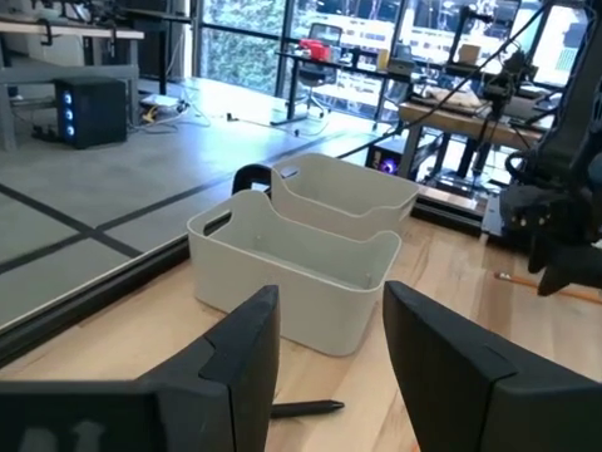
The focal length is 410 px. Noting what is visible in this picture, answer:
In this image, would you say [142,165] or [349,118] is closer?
[142,165]

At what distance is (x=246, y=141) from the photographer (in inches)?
146.85

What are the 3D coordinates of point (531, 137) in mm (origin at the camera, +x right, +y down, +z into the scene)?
(884, -340, 1575)

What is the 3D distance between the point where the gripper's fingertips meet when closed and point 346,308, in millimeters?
235

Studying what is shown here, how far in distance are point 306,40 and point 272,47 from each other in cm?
62.4

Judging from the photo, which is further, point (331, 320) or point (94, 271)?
point (94, 271)

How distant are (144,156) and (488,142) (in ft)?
7.82

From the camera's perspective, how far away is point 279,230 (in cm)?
50.1

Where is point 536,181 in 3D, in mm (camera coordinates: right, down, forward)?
(331, -63, 577)

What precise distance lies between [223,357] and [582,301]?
603 millimetres

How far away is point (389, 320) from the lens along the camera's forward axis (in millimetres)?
100

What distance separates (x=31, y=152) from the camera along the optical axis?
2.79 metres

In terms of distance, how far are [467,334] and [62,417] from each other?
6.4 centimetres

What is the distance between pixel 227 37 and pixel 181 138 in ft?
5.73

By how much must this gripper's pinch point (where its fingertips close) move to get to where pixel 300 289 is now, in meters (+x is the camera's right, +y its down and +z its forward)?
(-0.009, 0.034, 0.236)

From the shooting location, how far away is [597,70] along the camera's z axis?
0.55 meters

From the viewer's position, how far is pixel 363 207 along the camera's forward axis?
0.63 metres

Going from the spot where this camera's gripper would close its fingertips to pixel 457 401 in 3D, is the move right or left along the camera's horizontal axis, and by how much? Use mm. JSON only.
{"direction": "right", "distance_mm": 18}

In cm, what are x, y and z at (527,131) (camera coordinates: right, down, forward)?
(91.0, -38.1, 164.9)

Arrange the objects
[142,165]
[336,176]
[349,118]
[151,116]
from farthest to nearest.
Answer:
[349,118] > [151,116] > [142,165] > [336,176]

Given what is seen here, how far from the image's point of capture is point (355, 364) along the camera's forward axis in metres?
0.37

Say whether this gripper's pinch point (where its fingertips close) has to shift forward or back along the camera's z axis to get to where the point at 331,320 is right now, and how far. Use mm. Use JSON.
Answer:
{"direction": "forward", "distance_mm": 240}

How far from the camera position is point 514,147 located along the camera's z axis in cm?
159.7

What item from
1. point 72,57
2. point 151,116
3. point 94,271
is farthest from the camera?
point 151,116

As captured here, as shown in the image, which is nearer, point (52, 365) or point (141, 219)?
point (52, 365)

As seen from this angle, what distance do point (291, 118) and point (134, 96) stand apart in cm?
162.8

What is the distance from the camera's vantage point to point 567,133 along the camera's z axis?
1.873 feet
